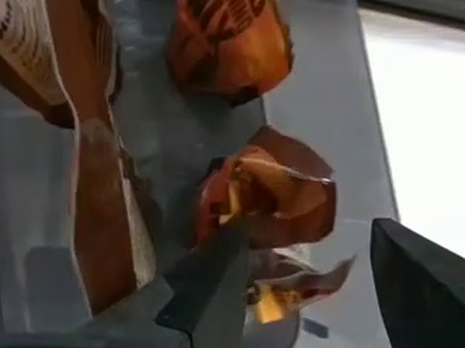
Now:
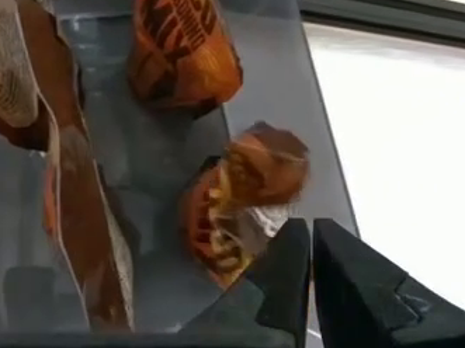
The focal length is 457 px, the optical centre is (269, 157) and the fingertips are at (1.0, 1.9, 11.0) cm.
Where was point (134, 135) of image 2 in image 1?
[167, 119]
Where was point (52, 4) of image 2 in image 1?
out of view
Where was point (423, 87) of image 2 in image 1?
out of view
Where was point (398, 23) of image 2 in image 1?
[454, 12]
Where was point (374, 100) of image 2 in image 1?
[426, 95]
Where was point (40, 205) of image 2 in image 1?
[67, 186]
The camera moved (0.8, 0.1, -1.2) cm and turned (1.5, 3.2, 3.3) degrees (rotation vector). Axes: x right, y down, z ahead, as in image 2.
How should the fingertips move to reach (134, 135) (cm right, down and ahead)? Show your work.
Same point in image 1: (167, 119)
Lens distortion: small
Corrected for the turn = (167, 119) rotated by (-1.5, -3.2, -3.3) degrees = (138, 137)
Parallax in x = 138 - 134 = 4 px, too small to triangulate
Estimated depth ≈ 21.9 cm
Right of the camera = (x - centre x) × depth / focal length = (134 - 269) × 21.9 / 457 = -6.5 cm
Down from the camera = (y - centre y) × depth / focal length = (135 - 157) × 21.9 / 457 = -1.1 cm
Offset = (right, down, depth) - fingertips = (-6.5, -1.1, 21.9) - (1.0, 1.9, 11.0) = (-7.5, -3.0, 10.9) cm
Between the fingers? no
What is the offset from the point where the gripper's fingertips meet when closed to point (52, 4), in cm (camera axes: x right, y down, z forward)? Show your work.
Same point in image 1: out of view, so can't triangulate
Estimated depth ≈ 21.5 cm
Right of the camera = (x - centre x) × depth / focal length = (52 - 269) × 21.5 / 457 = -10.2 cm
Down from the camera = (y - centre y) × depth / focal length = (4 - 157) × 21.5 / 457 = -7.2 cm
Offset = (right, down, depth) - fingertips = (-10.2, -7.2, 21.5) - (1.0, 1.9, 11.0) = (-11.2, -9.1, 10.5) cm
Between the fingers? no
